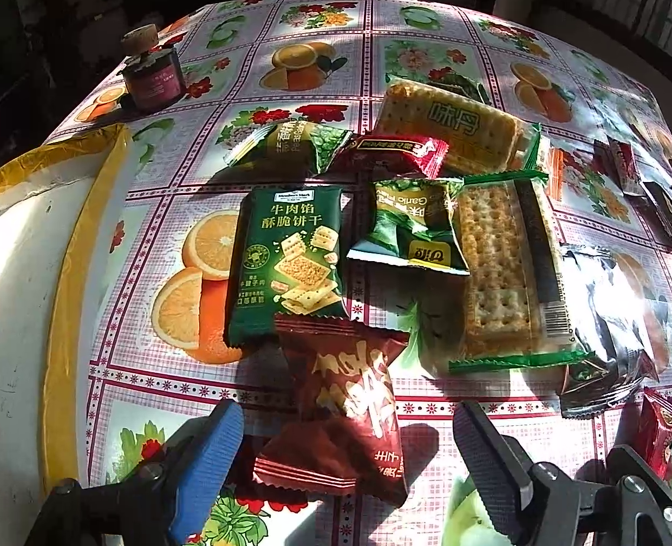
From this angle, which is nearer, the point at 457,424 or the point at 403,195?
the point at 457,424

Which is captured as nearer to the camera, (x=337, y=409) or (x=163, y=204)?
(x=337, y=409)

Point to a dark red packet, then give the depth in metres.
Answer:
[350, 410], 0.099 metres

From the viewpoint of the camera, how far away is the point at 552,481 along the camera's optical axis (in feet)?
0.18

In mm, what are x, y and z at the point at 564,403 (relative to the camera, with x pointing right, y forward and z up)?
(106, 119, -57)

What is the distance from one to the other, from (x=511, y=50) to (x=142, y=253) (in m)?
0.42

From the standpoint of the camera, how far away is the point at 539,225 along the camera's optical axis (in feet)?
0.43

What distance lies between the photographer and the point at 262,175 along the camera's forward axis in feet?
0.66

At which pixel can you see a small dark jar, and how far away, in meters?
(155, 76), 0.239 meters

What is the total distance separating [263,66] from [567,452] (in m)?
0.39

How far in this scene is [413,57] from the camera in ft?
0.91

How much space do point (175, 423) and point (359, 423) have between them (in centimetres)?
8.0

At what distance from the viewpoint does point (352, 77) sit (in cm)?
27.5

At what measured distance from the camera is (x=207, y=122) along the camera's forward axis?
0.24m

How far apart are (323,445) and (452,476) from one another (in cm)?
5.6

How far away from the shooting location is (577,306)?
0.396 ft

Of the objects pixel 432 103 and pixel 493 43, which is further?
pixel 493 43

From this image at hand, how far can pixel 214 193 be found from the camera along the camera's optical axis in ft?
0.63

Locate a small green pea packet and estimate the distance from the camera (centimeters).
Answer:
(412,225), 14.6 centimeters

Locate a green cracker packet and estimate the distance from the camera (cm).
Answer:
(291,262), 15.1 cm

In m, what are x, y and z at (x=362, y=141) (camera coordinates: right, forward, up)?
(0.015, 0.187, 0.079)
